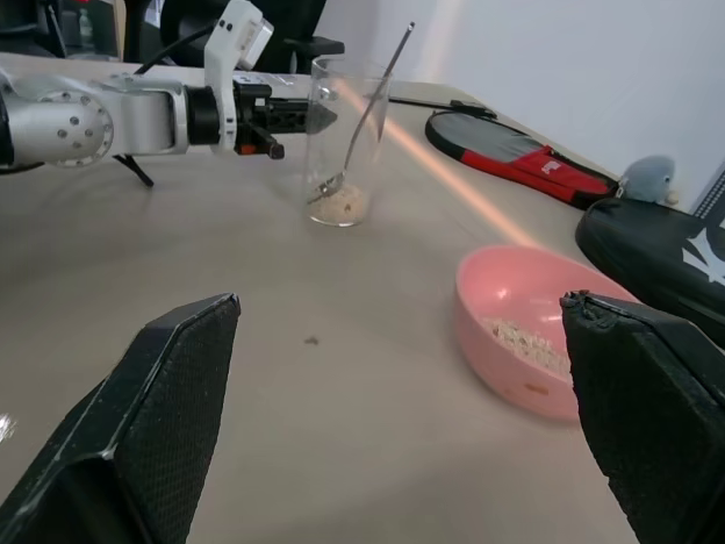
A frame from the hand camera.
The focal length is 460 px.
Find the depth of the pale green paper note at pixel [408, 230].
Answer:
not in view
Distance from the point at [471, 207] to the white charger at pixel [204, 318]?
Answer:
no white charger in this image
